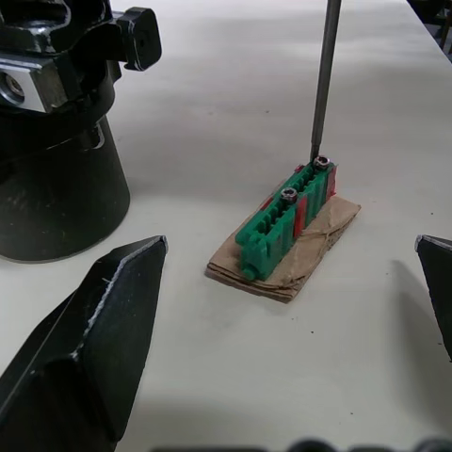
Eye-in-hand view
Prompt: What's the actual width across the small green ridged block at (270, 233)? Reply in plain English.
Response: The estimated width of the small green ridged block at (270, 233) is 14mm.

